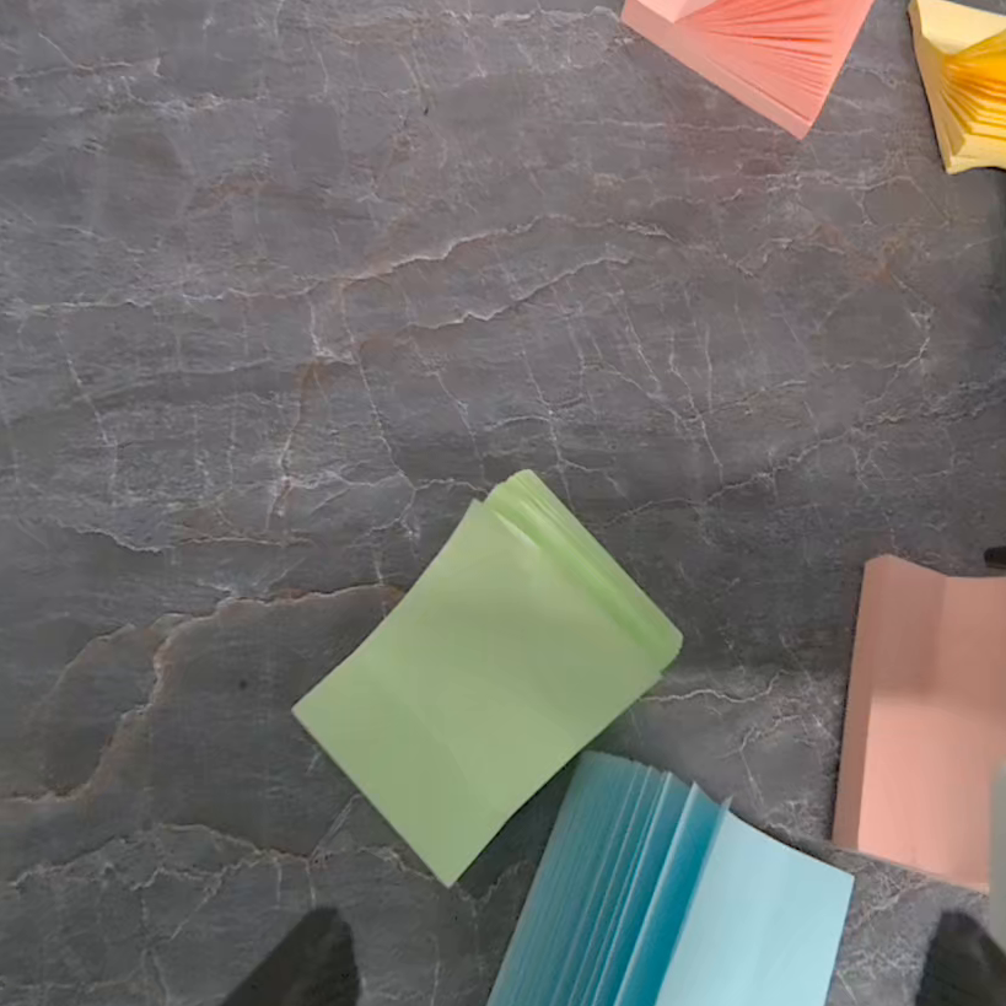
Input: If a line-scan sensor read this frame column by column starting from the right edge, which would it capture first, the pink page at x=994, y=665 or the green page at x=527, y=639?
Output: the pink page
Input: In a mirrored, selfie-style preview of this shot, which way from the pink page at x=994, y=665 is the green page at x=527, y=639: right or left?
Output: right
